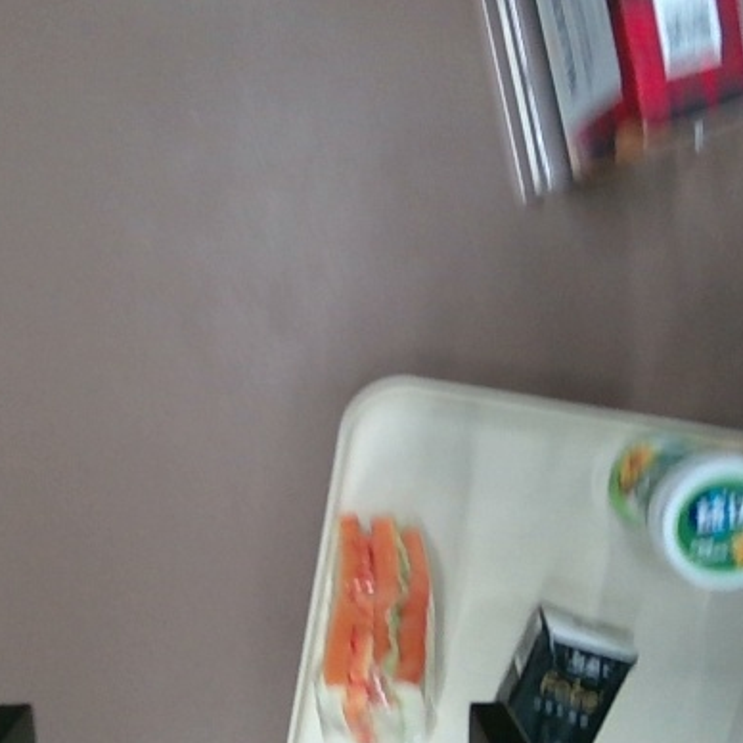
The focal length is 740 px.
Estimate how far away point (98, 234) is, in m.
0.39
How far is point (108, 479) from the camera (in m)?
0.42
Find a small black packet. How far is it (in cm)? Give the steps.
Location: (565, 684)
Opposite edges: (514, 660), (611, 706)
Size in the image = √((611 - 514)² + (706 - 660)²) = 107 px
Real size ≈ 5.4 cm
Distance from the camera = focal length × real size / size in the image = 740 × 5.4 / 107 = 37.3 cm
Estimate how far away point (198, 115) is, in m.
0.38
